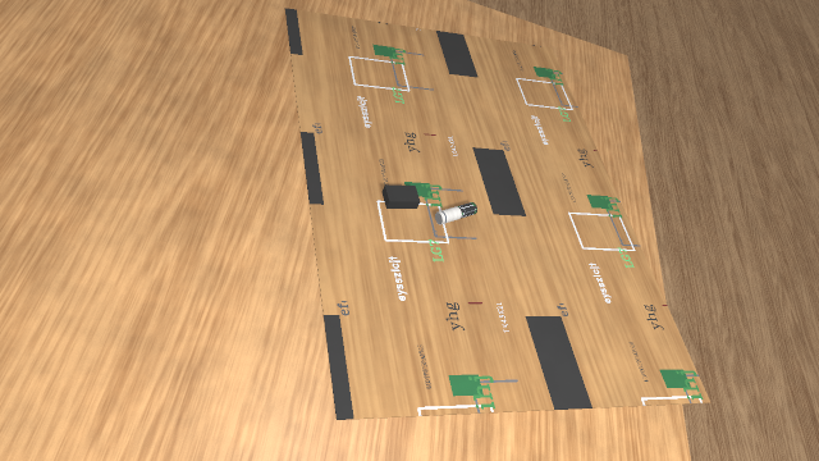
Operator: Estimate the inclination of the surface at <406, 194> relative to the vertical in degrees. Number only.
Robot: 90
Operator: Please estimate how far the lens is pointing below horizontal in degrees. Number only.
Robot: 47
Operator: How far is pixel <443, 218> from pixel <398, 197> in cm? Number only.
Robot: 5
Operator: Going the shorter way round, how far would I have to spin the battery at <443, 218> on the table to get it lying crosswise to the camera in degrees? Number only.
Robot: 32
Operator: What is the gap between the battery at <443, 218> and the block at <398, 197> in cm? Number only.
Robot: 2
